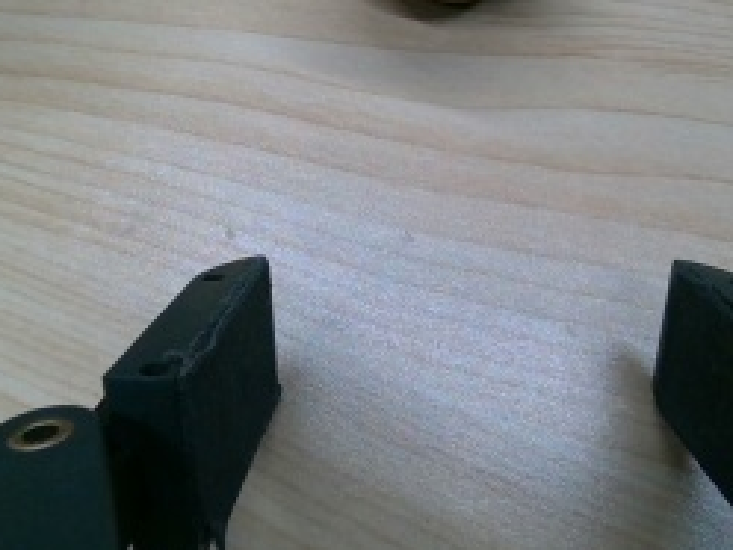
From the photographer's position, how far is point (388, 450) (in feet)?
0.329

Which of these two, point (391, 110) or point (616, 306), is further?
point (391, 110)

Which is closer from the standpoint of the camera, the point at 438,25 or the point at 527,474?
the point at 527,474

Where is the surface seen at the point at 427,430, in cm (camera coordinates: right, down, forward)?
(1.0, 2.5, 10.2)

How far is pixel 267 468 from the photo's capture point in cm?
10.0

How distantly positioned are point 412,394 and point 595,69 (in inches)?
3.36

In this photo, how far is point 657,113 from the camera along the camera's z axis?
0.432 ft

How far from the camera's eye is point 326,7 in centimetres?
15.4

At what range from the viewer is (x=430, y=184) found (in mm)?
126

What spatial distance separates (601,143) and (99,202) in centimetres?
10.1

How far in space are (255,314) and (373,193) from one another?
0.051m

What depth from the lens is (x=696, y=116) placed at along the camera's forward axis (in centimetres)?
13.1

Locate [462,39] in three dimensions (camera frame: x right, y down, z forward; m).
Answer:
(0.022, -0.054, 0.146)

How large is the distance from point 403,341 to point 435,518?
29mm

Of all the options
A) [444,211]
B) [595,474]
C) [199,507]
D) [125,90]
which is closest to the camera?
[199,507]

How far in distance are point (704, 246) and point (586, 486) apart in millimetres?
52

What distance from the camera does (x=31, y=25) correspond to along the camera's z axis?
15.6 centimetres

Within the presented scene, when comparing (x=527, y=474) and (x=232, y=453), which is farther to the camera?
(x=527, y=474)

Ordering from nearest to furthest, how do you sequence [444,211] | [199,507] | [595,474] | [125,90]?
1. [199,507]
2. [595,474]
3. [444,211]
4. [125,90]

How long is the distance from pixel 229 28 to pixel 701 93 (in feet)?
0.351

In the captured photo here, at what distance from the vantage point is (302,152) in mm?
132

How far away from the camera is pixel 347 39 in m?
0.148

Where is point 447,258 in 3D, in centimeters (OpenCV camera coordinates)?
(1.5, -0.3, 11.7)
